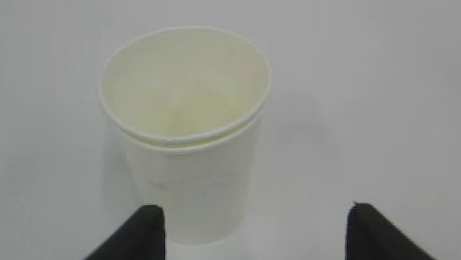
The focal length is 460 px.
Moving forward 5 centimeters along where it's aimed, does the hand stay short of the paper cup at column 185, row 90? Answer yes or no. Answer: Yes
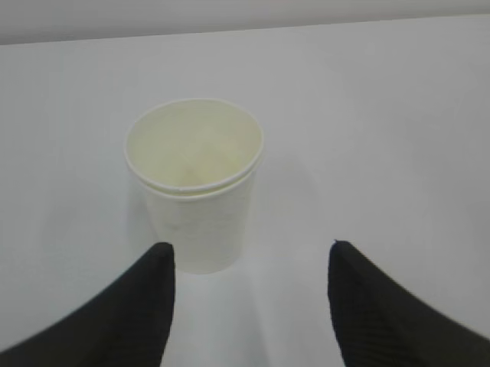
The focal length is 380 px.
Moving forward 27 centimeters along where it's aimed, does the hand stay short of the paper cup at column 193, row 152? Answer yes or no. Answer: No
